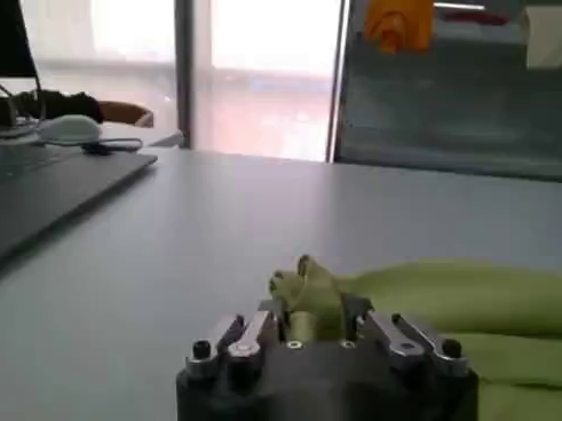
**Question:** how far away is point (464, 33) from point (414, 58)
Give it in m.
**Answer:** 0.36 m

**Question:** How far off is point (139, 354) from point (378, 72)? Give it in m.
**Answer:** 1.45 m

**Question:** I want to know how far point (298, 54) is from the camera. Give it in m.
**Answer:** 1.65 m

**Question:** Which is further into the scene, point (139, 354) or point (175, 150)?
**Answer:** Point (175, 150)

